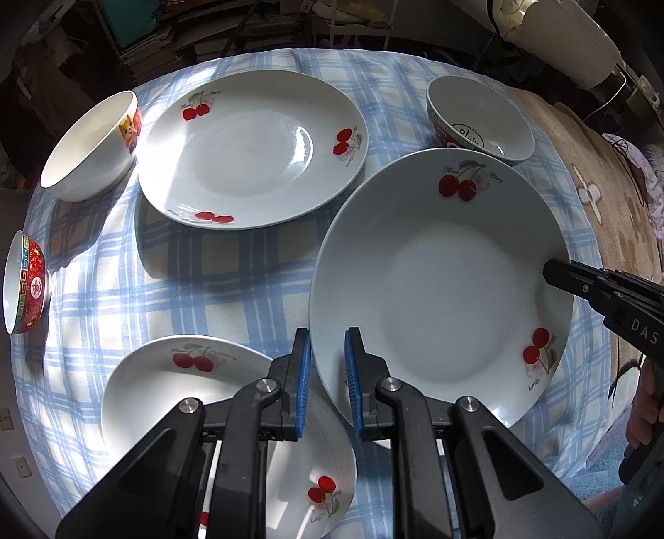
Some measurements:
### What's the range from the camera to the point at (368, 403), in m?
0.071

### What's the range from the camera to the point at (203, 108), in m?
0.194

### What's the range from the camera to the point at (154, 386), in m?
0.134

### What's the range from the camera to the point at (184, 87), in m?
0.221

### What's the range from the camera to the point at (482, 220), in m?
0.151

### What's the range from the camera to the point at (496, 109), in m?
0.190

